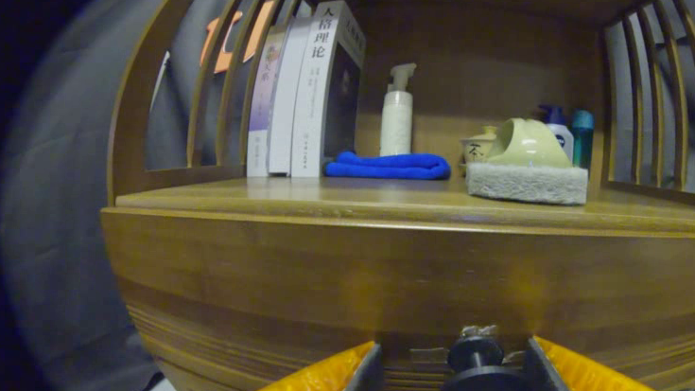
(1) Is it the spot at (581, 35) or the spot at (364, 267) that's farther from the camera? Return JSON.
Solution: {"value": "spot at (581, 35)"}
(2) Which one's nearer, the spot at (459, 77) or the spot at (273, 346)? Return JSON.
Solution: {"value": "spot at (273, 346)"}
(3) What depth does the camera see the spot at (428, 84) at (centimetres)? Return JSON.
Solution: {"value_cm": 43.7}
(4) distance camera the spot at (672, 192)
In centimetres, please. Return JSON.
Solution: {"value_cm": 19.0}
